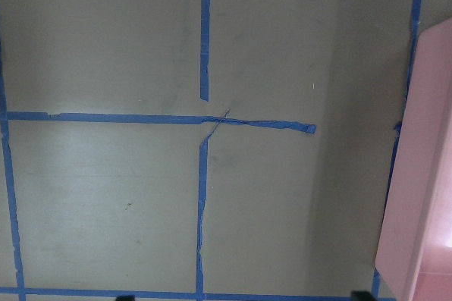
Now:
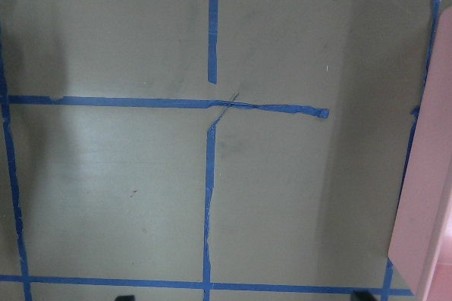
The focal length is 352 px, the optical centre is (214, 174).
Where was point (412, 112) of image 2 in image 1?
[394, 127]
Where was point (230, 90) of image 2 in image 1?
[221, 107]
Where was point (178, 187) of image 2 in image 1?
[172, 200]
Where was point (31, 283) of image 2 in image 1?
[26, 295]
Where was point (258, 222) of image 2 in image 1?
[250, 233]
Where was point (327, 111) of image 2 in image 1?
[314, 126]
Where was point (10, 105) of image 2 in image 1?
[9, 121]
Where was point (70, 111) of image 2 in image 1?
[68, 126]
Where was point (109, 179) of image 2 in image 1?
[105, 192]
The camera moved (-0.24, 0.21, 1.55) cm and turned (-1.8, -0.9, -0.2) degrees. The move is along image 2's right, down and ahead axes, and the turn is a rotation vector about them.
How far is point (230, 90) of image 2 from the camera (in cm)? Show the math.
Match in image 1: (221, 107)
Lens distortion: small
Corrected for the turn = (221, 107) rotated by (1.8, 0.9, 0.2) degrees = (227, 95)
Disparity in y = 95 - 90 = 5 px, too small to triangulate
Depth ≈ 40.2 cm
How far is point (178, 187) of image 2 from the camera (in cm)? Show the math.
Match in image 1: (172, 200)
Lens distortion: small
Corrected for the turn = (172, 200) rotated by (1.8, 0.9, 0.2) degrees = (178, 189)
Disparity in y = 189 - 187 = 2 px, too small to triangulate
Depth ≈ 43.3 cm
